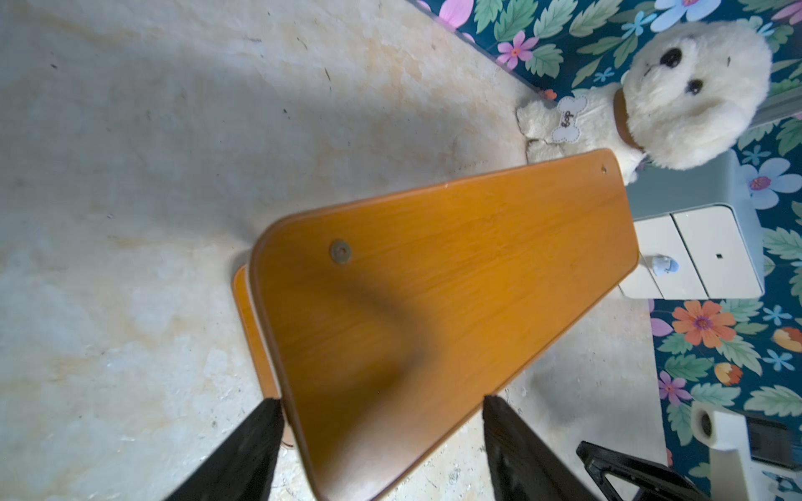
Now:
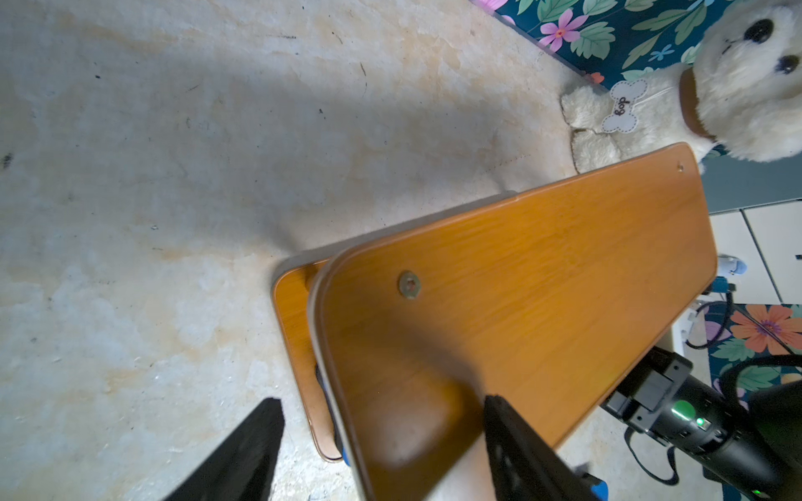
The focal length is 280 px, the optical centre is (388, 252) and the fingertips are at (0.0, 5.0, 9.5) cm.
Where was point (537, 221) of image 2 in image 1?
[466, 206]
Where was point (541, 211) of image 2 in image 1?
[470, 197]
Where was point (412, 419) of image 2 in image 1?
[344, 366]
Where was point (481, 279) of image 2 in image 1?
[408, 253]
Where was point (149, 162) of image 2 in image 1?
[107, 151]
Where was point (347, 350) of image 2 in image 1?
[280, 304]
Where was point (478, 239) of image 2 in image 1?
[408, 217]
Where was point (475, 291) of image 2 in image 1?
[404, 262]
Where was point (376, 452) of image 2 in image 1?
[309, 393]
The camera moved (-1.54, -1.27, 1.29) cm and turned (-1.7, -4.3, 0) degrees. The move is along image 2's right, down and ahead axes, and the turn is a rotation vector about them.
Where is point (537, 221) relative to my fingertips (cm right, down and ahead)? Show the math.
Same point in image 1: (466, 206)
Lens distortion: small
Without the rotation = (466, 206) rotated by (1.7, 4.3, 0) degrees = (490, 196)
Parallax in x = 490 − 537 = -47 px
Pixels from centre = 490 − 388 = 102 px
Depth = (focal length × move right − pixels from centre × move ahead) ÷ parallax = (280 × (-1.54) − 102 × 1.29) ÷ (-47) = (-431.2 − 131.58) ÷ (-47) = -562.78 ÷ (-47) = 12.0 cm
Right of the camera = (x − centre x) × depth ÷ focal length = (537 − 388) × 12.0 ÷ 280 = 6.4 cm
Down from the camera = (y − centre y) × depth ÷ focal length = (221 − 252) × 12.0 ÷ 280 = -1.3 cm
Offset = (right, down, depth) − fingertips = (6.4, -1.3, 12.0) − (0.0, 5.0, 9.5) = (6.4, -6.3, 2.5) cm
Between the fingers? no
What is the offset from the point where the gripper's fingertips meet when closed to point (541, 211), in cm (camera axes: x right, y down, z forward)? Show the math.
Same point in image 1: (470, 197)
Lens distortion: small
Without the rotation = (470, 197) rotated by (1.7, 4.3, 0) degrees = (494, 187)
Parallax in x = 494 − 541 = -47 px
Pixels from centre = 494 − 388 = 106 px
Depth = (focal length × move right − pixels from centre × move ahead) ÷ parallax = (280 × (-1.54) − 106 × 1.29) ÷ (-47) = (-431.2 − 136.74) ÷ (-47) = -567.94 ÷ (-47) = 12.1 cm
Right of the camera = (x − centre x) × depth ÷ focal length = (541 − 388) × 12.1 ÷ 280 = 6.6 cm
Down from the camera = (y − centre y) × depth ÷ focal length = (211 − 252) × 12.1 ÷ 280 = -1.8 cm
Offset = (right, down, depth) − fingertips = (6.6, -1.8, 12.1) − (0.0, 5.0, 9.5) = (6.6, -6.8, 2.6) cm
Between the fingers? no
